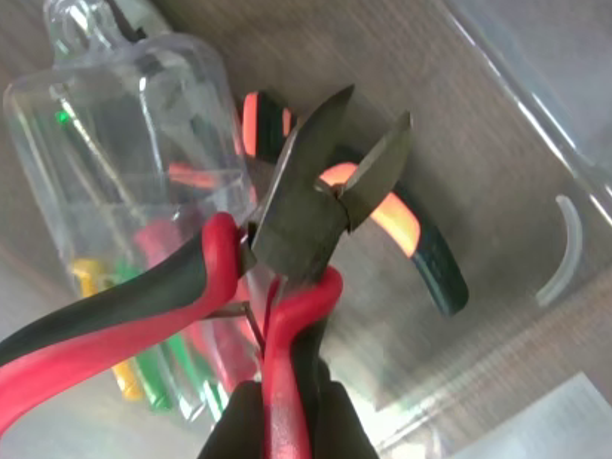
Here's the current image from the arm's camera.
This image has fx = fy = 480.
| range to the spot at pixel [482, 152] (centimetres) | 15.4 |
| range to the spot at pixel [75, 230] (centimetres) | 14.2 |
| distance between the spot at pixel [305, 281] and the spot at pixel [372, 392] (centimetres) | 11.8 |
| estimated depth of the spot at pixel [305, 281] (centimetres) | 8.6 |
